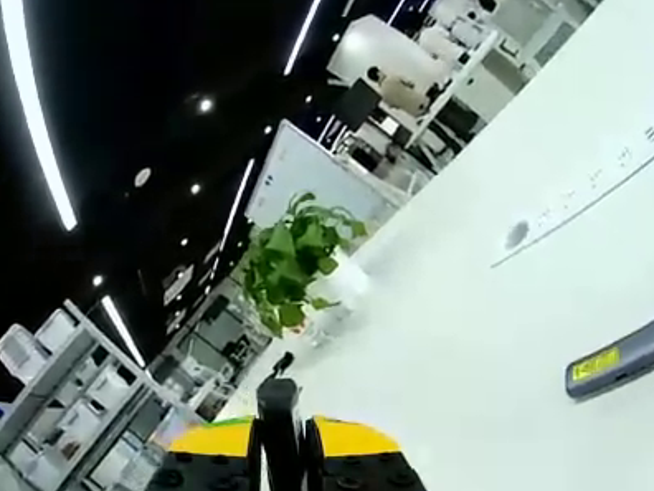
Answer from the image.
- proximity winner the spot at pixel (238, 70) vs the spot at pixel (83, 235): The spot at pixel (83, 235).
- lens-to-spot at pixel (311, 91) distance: 5.57 m.
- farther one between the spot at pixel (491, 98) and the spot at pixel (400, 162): The spot at pixel (400, 162).
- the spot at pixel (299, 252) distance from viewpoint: 0.75 m.
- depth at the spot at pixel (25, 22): 0.87 m.
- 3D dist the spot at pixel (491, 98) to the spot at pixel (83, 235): 4.12 m.
